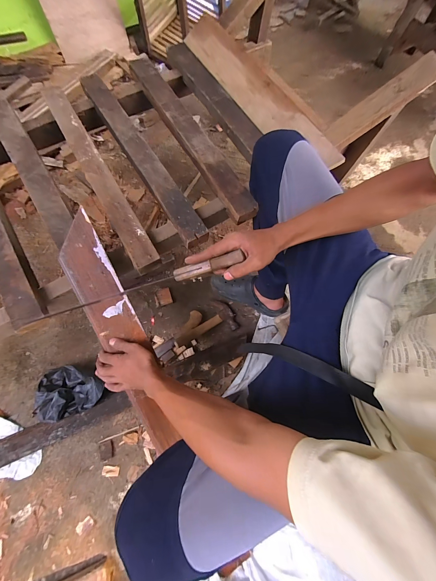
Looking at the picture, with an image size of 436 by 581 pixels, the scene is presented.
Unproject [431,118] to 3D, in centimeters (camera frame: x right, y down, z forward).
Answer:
(115.8, -93.7, 131.5)

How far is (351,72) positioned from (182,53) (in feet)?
4.017

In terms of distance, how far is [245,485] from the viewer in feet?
0.778

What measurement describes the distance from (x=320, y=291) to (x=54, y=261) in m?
0.874

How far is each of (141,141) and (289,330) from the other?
0.606 m

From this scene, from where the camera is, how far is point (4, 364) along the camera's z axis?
28.94 inches

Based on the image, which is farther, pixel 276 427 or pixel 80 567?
pixel 80 567

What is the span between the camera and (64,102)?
66.5cm

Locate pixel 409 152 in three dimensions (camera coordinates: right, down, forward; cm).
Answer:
(93.9, -67.8, 118.4)

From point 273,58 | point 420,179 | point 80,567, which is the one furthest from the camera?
point 273,58

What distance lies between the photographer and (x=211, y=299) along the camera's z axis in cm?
84.4

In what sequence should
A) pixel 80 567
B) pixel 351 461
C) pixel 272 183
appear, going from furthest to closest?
pixel 80 567 → pixel 272 183 → pixel 351 461

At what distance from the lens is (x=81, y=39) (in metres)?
1.059

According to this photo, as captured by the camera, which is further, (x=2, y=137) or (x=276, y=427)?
(x=2, y=137)

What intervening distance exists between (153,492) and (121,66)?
1.587m

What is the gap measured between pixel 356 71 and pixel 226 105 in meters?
1.300

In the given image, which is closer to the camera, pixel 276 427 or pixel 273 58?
pixel 276 427

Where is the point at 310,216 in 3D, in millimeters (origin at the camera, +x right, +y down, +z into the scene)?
(152, -122, 398)

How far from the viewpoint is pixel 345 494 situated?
17.9 centimetres

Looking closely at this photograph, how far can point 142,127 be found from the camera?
104.5 centimetres

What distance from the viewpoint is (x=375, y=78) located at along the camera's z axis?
1.458 metres

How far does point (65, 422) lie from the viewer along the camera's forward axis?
2.141ft

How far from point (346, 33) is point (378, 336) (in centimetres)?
221.8
